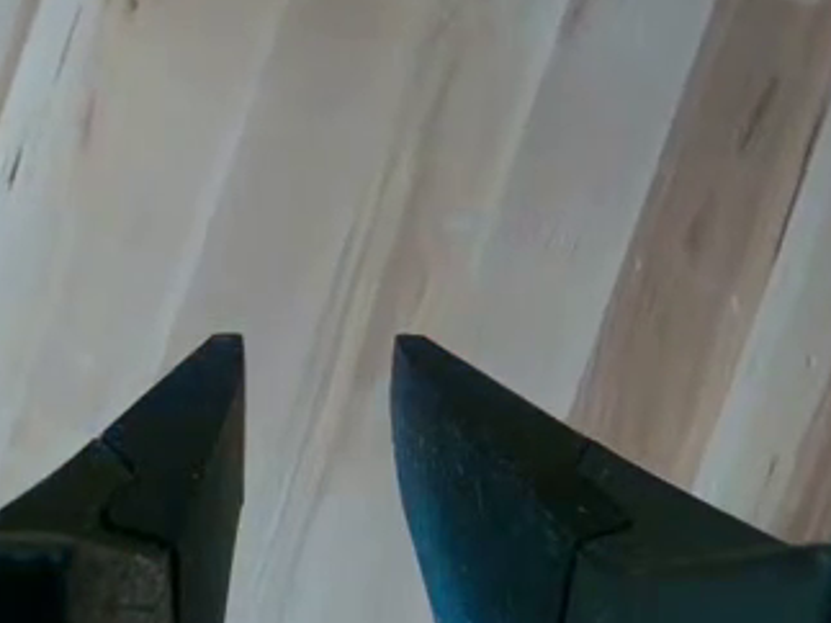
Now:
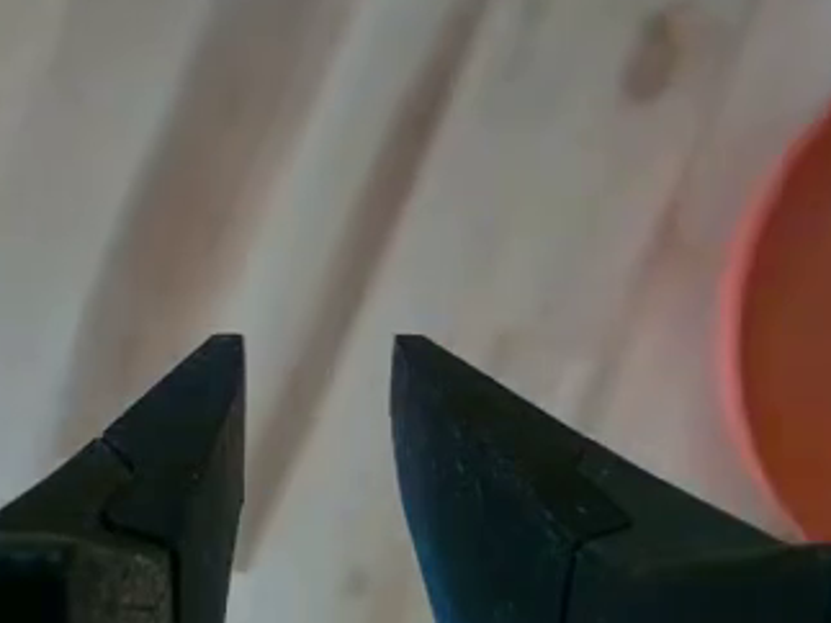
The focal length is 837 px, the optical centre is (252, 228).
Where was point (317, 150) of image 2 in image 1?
[798, 282]
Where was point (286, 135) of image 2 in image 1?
[761, 268]
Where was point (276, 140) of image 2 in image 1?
[750, 274]
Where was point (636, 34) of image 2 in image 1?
out of view
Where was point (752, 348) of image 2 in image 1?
out of view
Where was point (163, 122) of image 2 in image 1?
[625, 265]
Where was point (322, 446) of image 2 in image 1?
hidden
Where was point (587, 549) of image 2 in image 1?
on the gripper
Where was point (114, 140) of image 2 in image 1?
[576, 286]
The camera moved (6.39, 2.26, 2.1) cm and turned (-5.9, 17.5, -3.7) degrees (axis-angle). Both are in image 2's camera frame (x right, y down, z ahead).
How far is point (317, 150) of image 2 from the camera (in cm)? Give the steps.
Same point in image 1: (798, 282)
Lens distortion: small
Without the rotation = (798, 282) rotated by (5.9, -17.5, 3.7) degrees = (484, 217)
Shift in x = 484 − 317 = 167 px
Pixels from centre = 484 − 252 = 232 px
Depth = (focal length × move right − pixels from centre × move ahead) ÷ shift = (837 × 6.39 − 232 × 2.1) ÷ 167 = (5348.43 − 487.2) ÷ 167 = 4861.23 ÷ 167 = 29.1 cm
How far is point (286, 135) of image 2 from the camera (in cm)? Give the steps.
Same point in image 1: (761, 268)
Lens distortion: small
Without the rotation = (761, 268) rotated by (5.9, -17.5, 3.7) degrees = (457, 203)
Shift in x = 457 − 286 = 171 px
Pixels from centre = 457 − 252 = 205 px
Depth = (focal length × move right − pixels from centre × move ahead) ÷ shift = (837 × 6.39 − 205 × 2.1) ÷ 171 = (5348.43 − 430.5) ÷ 171 = 4917.93 ÷ 171 = 28.8 cm
